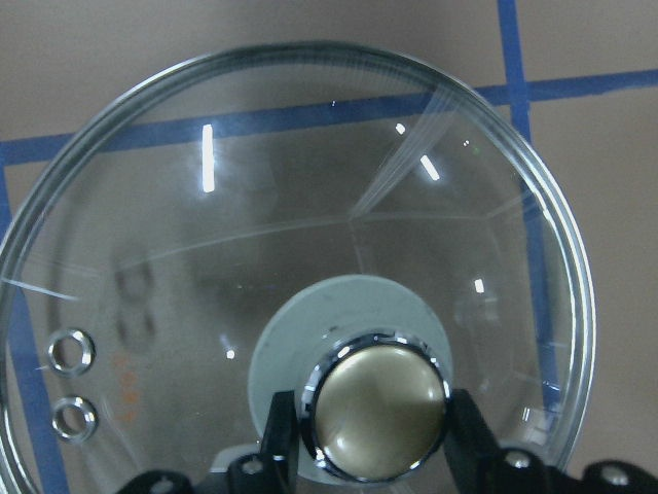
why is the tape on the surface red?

it's not red, it's blue

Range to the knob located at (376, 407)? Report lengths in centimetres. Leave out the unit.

13.2

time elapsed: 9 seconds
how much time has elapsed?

9 seconds

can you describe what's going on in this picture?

a round clear lid with a shiny metallic knob sits over a brownish surface marked with blue tape lines. dark gripper fingers at the bottom of the view are on either side of the knob. there are also two small metal-rimmed holes on the left side of the lid.

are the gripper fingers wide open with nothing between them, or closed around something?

closed around the knob

